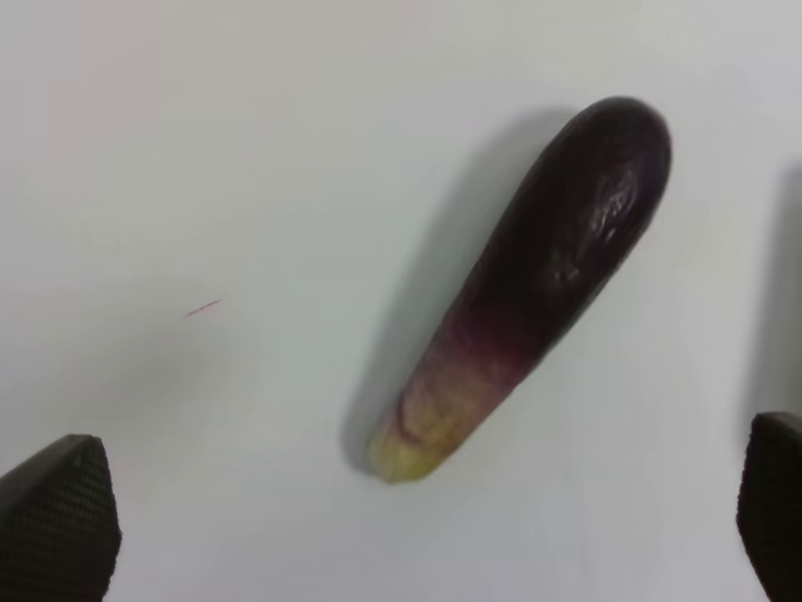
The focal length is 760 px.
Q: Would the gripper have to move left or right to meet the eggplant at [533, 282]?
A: right
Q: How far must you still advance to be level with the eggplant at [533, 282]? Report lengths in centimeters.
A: 13.2 centimeters
